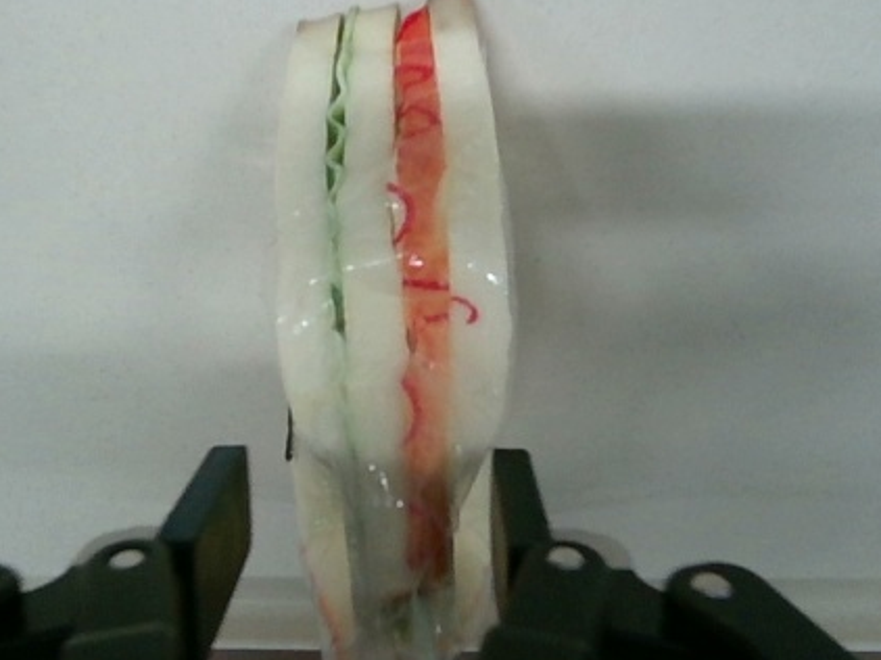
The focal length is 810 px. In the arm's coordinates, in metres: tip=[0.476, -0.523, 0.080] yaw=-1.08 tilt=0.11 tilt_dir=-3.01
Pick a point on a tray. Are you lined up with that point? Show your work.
Tray: at (763, 28)
Spot straight below the gripper: (373, 485)
Error right in the image ≈ 0.095 m
Error up in the image ≈ 0.086 m
Image right, in the arm's axes = (cos(yaw), sin(yaw)) = (cos(-1.08), sin(-1.08)) = (0.471, -0.882)
Image up, in the arm's axes = (-sin(yaw), cos(yaw)) = (0.882, 0.471)
Move = error right * image right + error up * image up = 0.095 * (0.471, -0.882) + 0.086 * (0.882, 0.471) = (0.121, -0.043) m
Goal = tip + move = (0.476, -0.523) + (0.121, -0.043) = (0.597, -0.566) m
Length of the move = sqrt(0.121^2 + (-0.043)^2) = 0.128 m
Lined up (within 0.02 m)? 0.128 >= 0.02, so no
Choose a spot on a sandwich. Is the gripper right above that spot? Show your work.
Sandwich: at (397, 301)
Spot straight below the gripper: (373, 485)
Error right in the image ≈ 0.005 m
Error up in the image ≈ 0.037 m
Image right, in the arm's axes = (cos(yaw), sin(yaw)) = (cos(-1.08), sin(-1.08)) = (0.471, -0.882)
Image up, in the arm's axes = (-sin(yaw), cos(yaw)) = (0.882, 0.471)
Move = error right * image right + error up * image up = 0.005 * (0.471, -0.882) + 0.037 * (0.882, 0.471) = (0.035, 0.013) m
Goal = tip + move = (0.476, -0.523) + (0.035, 0.013) = (0.511, -0.510) m
Length of the move = sqrt(0.035^2 + 0.013^2) = 0.037 m
Lined up (within 0.02 m)? 0.037 >= 0.02, so no
